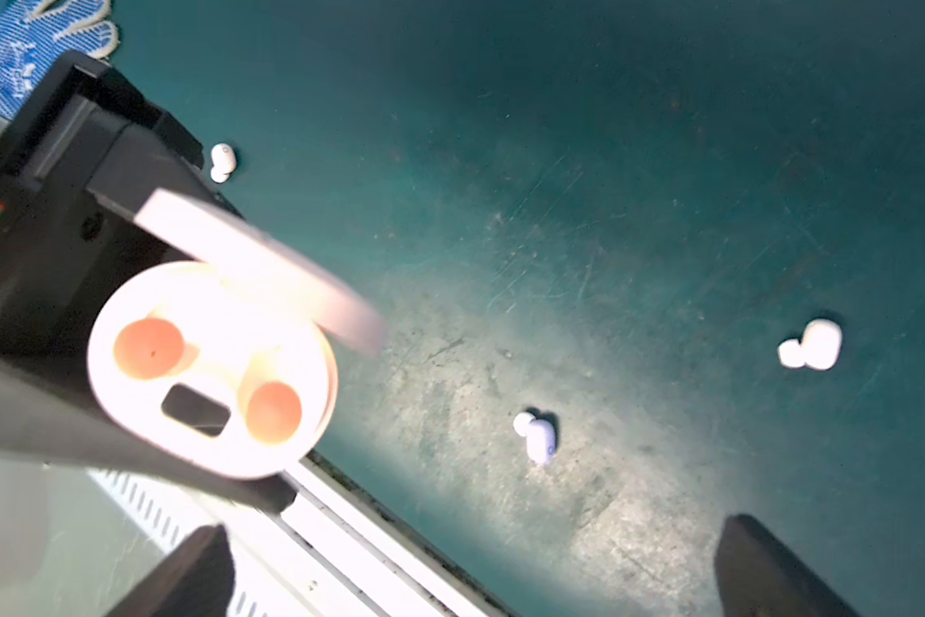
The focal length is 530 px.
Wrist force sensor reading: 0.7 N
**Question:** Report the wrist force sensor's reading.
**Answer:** The wrist force sensor reads 0.7 N.

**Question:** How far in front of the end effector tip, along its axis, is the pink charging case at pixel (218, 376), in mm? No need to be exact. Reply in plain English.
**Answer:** Depth-wise, along the approach, the pink charging case at pixel (218, 376) lies in front of the fingers by 32 mm.

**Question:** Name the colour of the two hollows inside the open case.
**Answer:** Orange-pink

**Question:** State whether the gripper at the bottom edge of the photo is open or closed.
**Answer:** Open

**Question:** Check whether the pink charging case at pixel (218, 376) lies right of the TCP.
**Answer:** No

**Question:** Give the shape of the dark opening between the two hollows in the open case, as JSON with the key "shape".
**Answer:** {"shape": "rounded rectangle"}

